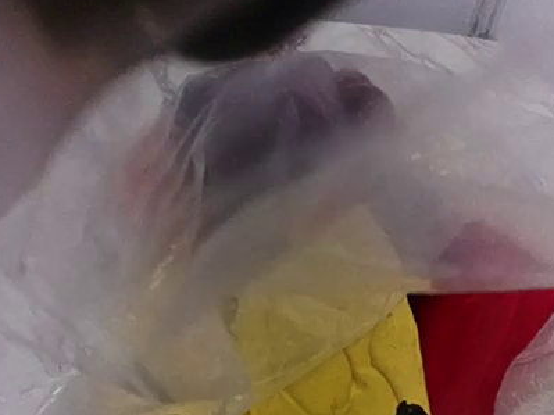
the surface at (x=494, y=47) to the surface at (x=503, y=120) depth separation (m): 0.146
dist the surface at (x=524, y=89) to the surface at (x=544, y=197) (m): 0.203
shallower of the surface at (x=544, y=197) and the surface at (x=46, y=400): surface at (x=46, y=400)
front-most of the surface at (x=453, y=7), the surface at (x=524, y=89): surface at (x=524, y=89)
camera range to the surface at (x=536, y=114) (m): 0.454
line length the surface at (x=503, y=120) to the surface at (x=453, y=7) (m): 0.288
